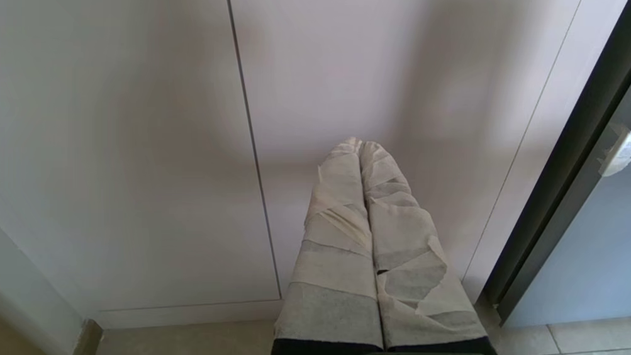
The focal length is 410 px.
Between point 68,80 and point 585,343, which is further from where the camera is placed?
point 585,343

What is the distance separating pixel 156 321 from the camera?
1.034 m

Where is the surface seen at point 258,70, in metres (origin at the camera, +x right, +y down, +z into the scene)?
(-0.082, -0.150, 0.578)

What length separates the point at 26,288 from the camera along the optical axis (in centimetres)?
80.6

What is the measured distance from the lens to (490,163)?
0.743 metres

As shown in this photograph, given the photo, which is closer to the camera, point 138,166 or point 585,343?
point 138,166

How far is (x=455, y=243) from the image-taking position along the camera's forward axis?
90.8 cm

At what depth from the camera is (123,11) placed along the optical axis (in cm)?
50.5

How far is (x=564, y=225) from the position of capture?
76.5 cm

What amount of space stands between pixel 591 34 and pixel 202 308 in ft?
3.128

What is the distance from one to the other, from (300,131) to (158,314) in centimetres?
64.8

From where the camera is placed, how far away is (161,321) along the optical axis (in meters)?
1.036

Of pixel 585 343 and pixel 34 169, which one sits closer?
pixel 34 169

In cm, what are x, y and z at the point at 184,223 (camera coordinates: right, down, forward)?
(-25.2, 8.7, 78.9)

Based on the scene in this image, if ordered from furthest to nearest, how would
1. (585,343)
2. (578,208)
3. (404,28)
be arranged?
(585,343)
(578,208)
(404,28)

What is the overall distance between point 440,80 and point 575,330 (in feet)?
2.845

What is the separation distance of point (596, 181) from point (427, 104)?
0.315 m

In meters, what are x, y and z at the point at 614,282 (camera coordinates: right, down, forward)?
(0.668, 0.235, 0.919)

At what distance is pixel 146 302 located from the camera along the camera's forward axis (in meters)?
0.970

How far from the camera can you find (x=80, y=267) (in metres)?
0.854

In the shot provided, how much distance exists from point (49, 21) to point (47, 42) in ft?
0.099

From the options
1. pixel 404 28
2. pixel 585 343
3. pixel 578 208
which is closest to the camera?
pixel 404 28

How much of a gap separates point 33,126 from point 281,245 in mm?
478
